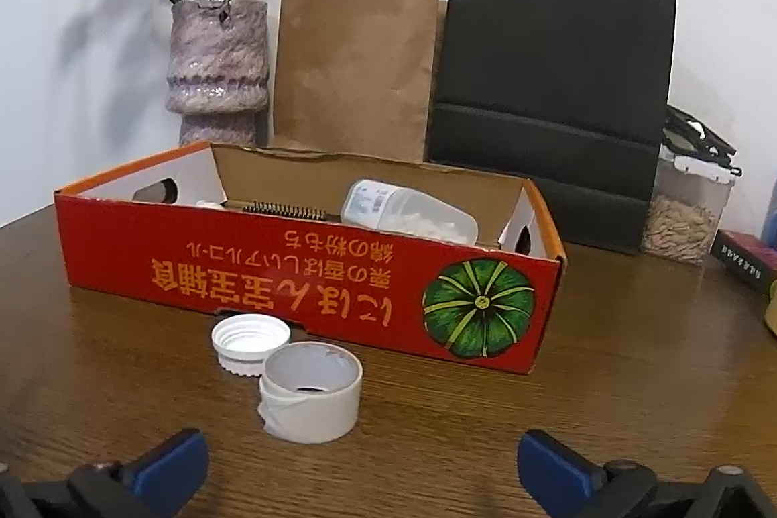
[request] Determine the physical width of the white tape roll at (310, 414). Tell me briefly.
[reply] About 1.7 inches.
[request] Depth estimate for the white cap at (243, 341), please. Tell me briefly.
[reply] 9.8 inches from the camera.
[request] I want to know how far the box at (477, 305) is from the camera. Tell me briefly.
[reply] Depth: 10.1 inches.
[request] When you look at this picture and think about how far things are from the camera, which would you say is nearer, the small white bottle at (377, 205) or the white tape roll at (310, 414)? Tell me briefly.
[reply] That would be the white tape roll.
